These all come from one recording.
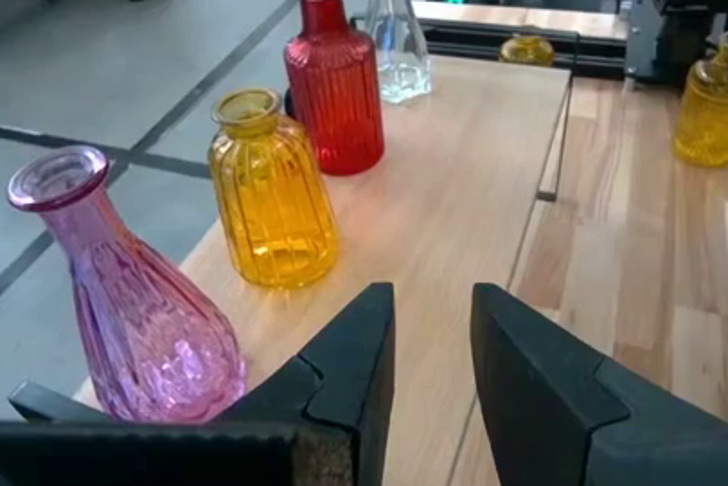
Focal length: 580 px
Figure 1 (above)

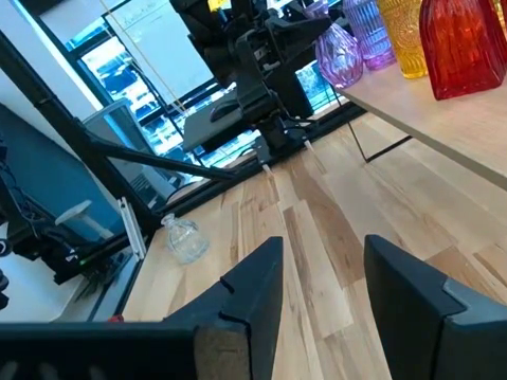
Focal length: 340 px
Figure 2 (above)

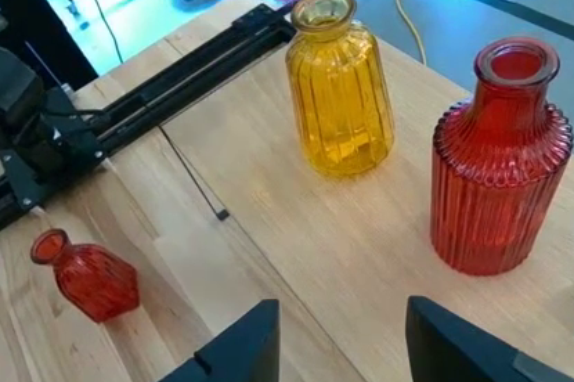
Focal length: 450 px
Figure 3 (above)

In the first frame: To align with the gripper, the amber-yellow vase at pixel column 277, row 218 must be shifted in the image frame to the right.
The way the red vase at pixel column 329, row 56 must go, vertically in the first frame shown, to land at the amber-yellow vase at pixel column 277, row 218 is down.
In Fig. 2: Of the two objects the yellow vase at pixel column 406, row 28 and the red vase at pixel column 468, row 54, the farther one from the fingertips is the yellow vase.
